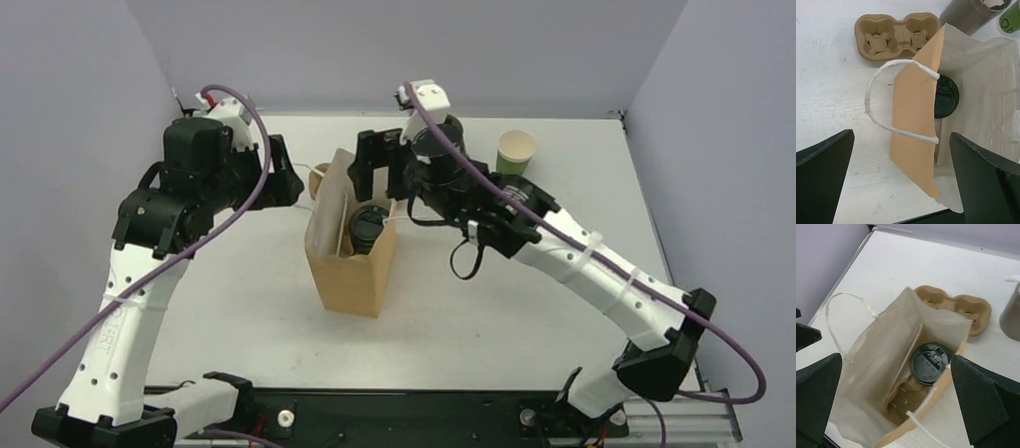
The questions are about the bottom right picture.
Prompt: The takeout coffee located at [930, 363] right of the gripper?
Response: Yes

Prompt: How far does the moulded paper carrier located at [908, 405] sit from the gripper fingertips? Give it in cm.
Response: 32.7 cm

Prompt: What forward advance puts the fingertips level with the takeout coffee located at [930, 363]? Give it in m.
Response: 0.112 m

